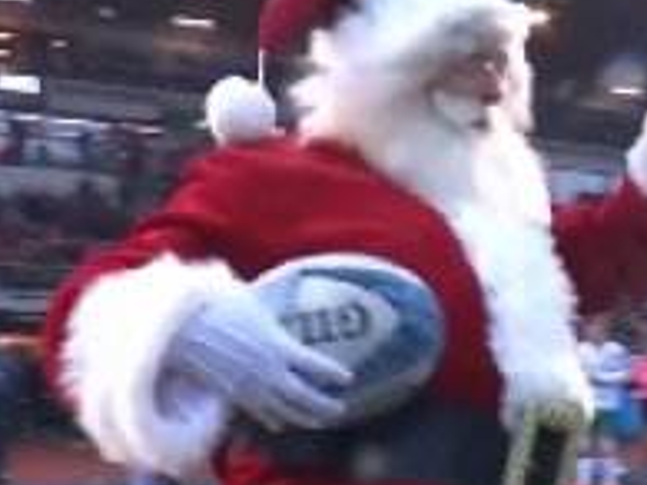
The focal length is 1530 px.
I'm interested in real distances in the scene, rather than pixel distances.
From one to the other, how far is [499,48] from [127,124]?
26441mm

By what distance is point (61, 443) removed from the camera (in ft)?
64.7

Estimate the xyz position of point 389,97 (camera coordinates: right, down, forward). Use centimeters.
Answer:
(10, -21, 227)

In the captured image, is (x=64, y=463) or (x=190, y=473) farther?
(x=64, y=463)

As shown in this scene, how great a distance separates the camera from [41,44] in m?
28.9

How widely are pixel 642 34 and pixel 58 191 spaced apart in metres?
11.2

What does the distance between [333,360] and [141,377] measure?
249 mm

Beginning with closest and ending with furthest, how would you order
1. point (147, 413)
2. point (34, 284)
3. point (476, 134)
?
point (147, 413), point (476, 134), point (34, 284)

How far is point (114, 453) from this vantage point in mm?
2135

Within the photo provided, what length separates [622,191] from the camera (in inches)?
100

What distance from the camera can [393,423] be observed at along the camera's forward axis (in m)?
2.10

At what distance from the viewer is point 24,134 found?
2672cm

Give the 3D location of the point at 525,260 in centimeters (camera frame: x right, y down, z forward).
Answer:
(30, 3, 228)

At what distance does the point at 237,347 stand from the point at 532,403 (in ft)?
1.61

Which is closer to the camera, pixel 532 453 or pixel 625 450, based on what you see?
pixel 532 453

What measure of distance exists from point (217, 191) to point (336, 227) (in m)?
0.19

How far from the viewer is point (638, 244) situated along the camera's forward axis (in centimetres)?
254

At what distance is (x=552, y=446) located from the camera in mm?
2230

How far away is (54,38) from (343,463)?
27.8 meters

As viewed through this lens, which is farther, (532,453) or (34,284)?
(34,284)

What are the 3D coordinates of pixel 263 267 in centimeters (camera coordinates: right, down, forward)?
(-8, 4, 218)

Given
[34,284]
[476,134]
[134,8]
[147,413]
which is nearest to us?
[147,413]

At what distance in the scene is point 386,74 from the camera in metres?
2.25
